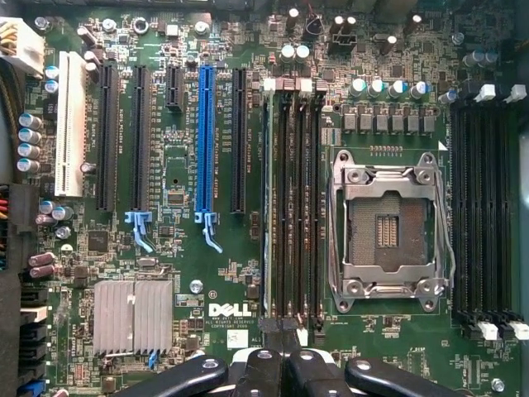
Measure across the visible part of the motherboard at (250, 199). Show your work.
Physical span ≈ 31.0 cm
Edges: (39, 201), (517, 198)
Span in pixels = √((517 - 39)² + (201 - 198)²) = 478 px
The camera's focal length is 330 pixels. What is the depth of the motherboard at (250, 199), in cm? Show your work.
Distance = focal length · physical span / span in pixels = 330 · 31.0 / 478 = 21.4 cm
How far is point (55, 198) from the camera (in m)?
0.202
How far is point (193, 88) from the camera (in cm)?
21.1
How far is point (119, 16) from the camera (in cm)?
21.0
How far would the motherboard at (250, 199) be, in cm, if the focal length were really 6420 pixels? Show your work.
Distance = focal length · physical span / span in pixels = 6420 · 31.0 / 478 = 416.4 cm
